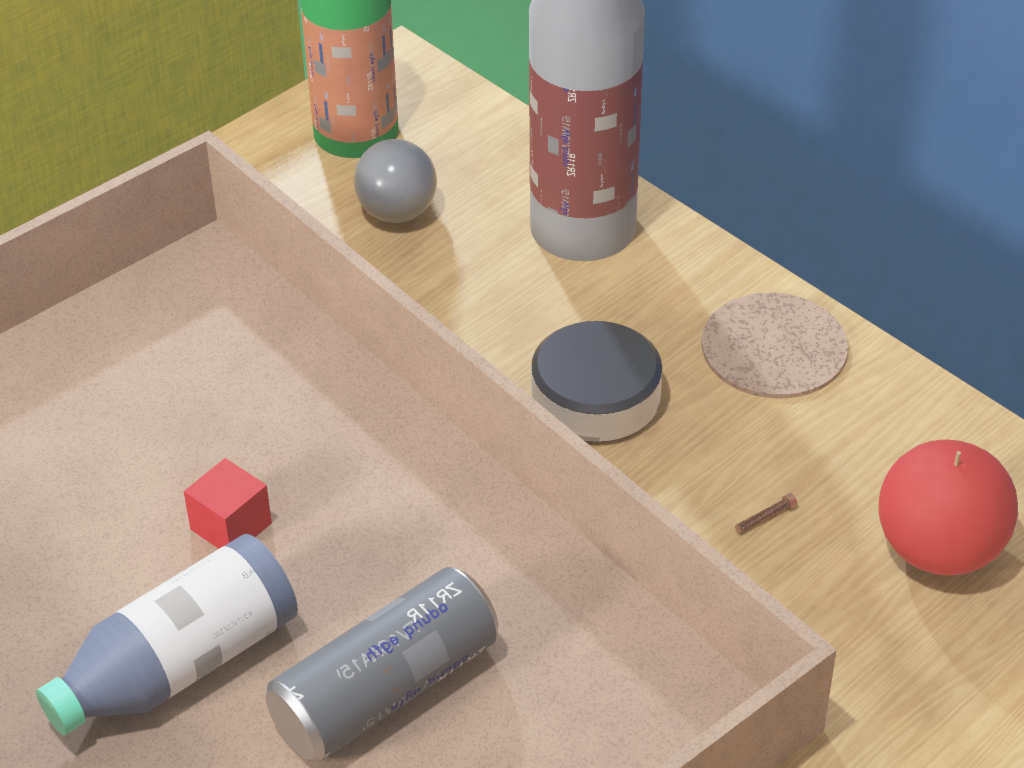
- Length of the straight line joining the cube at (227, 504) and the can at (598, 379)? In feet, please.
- 0.8 ft
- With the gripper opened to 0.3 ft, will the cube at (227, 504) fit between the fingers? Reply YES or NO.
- YES
